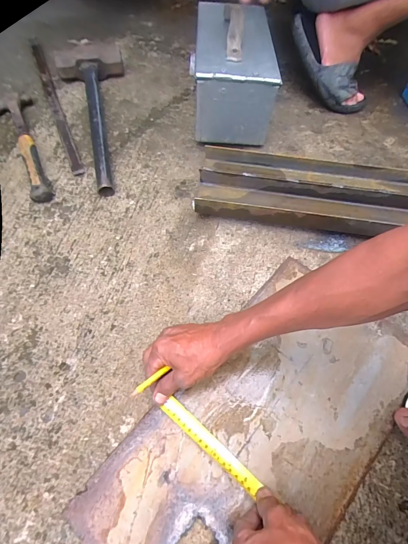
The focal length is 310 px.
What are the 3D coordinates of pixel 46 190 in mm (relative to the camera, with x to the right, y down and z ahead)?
(-286, -149, 568)

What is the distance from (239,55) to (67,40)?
46.9cm

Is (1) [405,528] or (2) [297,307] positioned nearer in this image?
(2) [297,307]

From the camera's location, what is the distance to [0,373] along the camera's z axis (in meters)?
0.452

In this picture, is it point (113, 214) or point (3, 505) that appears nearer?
point (3, 505)

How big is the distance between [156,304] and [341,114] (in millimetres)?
625

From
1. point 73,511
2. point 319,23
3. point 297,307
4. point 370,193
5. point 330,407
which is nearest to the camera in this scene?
point 297,307

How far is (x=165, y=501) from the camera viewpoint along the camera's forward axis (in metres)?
0.383

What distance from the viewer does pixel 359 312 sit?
0.326m

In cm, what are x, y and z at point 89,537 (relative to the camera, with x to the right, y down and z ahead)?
(-13.4, 31.1, 36.6)

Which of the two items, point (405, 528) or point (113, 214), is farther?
point (113, 214)

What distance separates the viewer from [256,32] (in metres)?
0.574

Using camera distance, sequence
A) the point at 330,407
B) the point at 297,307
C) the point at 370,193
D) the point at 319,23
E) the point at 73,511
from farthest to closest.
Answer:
1. the point at 319,23
2. the point at 370,193
3. the point at 330,407
4. the point at 73,511
5. the point at 297,307

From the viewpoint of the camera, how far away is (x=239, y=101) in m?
0.565

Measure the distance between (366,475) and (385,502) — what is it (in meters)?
0.035

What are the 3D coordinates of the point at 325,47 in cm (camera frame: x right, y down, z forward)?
(26.7, -49.5, 68.8)

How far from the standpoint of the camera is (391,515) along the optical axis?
1.265 feet

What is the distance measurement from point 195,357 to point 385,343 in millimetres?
306

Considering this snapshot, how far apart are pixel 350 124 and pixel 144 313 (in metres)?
0.636

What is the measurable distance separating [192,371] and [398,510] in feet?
1.009

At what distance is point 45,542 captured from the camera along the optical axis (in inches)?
14.49

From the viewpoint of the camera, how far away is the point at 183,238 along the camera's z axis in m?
0.566

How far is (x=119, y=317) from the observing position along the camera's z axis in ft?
1.641
